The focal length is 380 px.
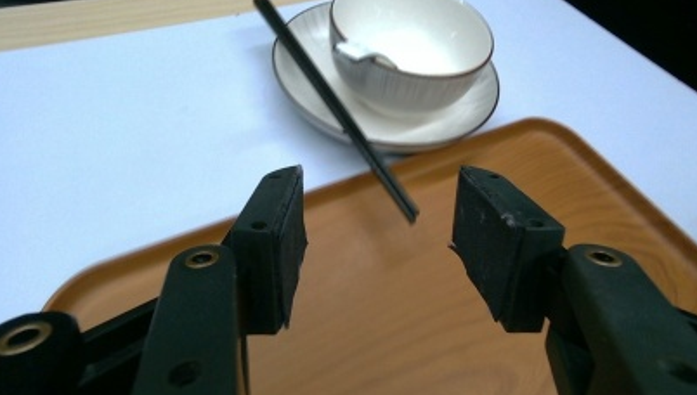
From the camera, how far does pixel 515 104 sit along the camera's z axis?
33.5cm

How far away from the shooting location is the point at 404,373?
0.191 meters

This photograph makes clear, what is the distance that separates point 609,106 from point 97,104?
0.438m

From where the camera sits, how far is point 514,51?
385 mm

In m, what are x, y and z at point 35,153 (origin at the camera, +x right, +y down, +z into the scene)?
(-0.197, -0.028, 0.238)

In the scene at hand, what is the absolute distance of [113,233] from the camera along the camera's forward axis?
21.8 cm

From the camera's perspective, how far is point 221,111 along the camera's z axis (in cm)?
28.3

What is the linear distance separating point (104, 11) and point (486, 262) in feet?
1.369

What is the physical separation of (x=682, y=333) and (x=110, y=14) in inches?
17.53

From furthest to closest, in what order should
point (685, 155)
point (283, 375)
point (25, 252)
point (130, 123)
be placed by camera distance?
point (685, 155) → point (130, 123) → point (25, 252) → point (283, 375)

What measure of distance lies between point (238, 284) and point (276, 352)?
0.136 meters

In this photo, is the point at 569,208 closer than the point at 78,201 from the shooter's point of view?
No

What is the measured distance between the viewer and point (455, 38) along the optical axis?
28.7 cm

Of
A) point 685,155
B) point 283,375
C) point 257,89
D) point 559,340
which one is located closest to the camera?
point 559,340

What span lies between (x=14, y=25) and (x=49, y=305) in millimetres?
279

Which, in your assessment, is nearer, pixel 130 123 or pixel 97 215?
pixel 97 215

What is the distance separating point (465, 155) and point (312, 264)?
0.148 m

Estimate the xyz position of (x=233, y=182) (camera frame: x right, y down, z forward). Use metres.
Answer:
(-0.076, -0.010, 0.250)

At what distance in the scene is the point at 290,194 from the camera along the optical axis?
92 mm

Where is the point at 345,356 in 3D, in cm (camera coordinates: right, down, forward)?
(-0.1, 8.1, 19.2)

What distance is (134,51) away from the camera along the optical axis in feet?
0.997

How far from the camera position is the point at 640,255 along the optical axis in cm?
25.5

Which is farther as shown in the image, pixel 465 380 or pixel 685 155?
pixel 685 155
